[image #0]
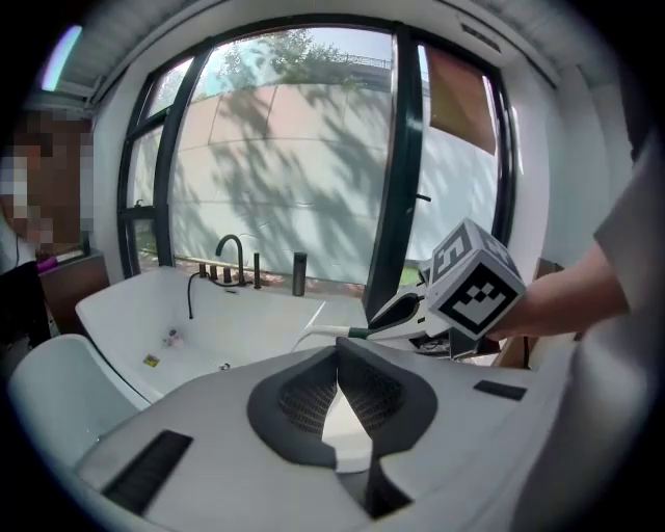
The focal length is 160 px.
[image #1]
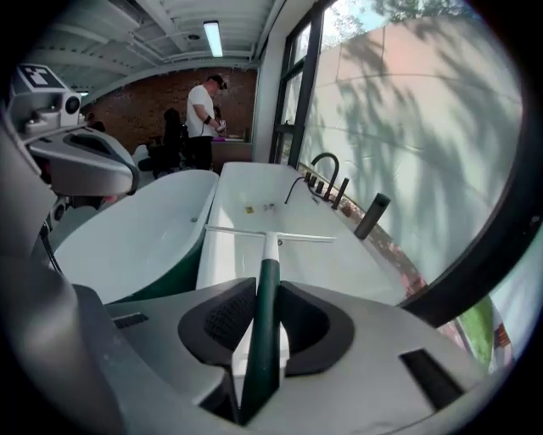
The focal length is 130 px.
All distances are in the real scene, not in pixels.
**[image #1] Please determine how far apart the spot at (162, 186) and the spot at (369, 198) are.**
1447 millimeters.

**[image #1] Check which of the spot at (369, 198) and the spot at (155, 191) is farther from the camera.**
The spot at (155, 191).

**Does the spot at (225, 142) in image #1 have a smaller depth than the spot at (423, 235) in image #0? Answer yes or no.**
No.

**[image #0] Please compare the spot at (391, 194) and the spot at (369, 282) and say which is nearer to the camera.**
The spot at (391, 194).

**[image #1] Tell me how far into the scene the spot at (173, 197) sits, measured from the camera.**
873 millimeters.

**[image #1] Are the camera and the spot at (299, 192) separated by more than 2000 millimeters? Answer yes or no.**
No.

